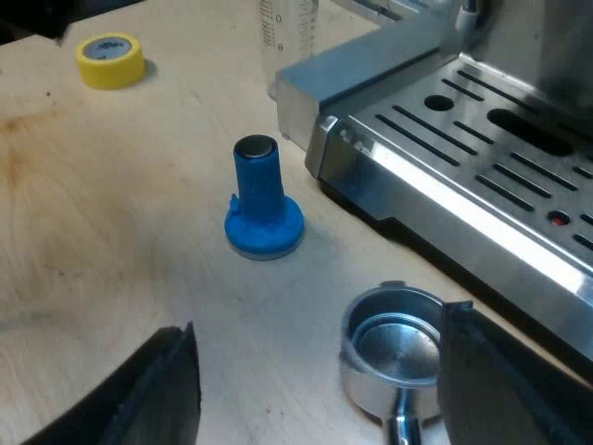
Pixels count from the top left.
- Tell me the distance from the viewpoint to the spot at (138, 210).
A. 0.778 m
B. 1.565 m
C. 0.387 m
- C
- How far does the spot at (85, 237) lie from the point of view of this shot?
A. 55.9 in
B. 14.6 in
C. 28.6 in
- B
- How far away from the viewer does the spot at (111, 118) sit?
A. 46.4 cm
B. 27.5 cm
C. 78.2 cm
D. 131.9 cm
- A
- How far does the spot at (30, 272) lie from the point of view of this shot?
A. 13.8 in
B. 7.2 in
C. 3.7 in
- A
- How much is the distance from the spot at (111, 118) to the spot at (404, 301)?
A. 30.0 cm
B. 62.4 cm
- A
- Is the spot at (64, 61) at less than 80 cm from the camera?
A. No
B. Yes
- B
